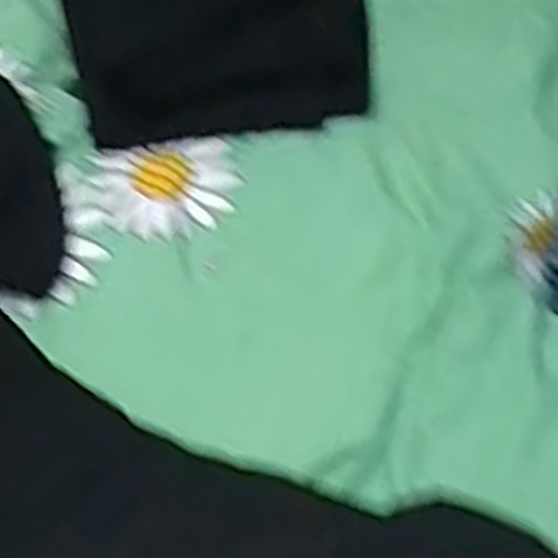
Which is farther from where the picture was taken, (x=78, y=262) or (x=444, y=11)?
(x=444, y=11)

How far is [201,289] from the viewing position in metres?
0.66

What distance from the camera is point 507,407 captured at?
2.085 feet

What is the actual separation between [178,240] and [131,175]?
58mm

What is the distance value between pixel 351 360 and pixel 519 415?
0.11 m

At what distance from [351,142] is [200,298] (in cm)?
15.2

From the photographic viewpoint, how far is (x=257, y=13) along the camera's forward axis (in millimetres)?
676

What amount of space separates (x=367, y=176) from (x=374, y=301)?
0.297 ft

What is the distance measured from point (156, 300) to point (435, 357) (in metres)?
0.18

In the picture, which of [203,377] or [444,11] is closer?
[203,377]

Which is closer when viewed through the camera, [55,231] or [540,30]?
[55,231]

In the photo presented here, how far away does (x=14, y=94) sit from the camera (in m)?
0.71

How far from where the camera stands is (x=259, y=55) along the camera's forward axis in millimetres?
688

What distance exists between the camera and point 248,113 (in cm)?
70.6

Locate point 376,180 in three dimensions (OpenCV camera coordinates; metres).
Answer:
(0.065, -0.066, 0.690)

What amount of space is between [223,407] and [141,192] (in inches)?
6.19

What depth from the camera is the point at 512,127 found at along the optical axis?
70.0cm

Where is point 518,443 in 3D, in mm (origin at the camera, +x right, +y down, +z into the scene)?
(143, 98, 629)

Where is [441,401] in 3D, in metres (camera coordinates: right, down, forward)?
(0.099, 0.074, 0.635)

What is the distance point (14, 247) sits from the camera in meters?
0.66

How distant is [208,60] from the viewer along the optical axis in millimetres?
686
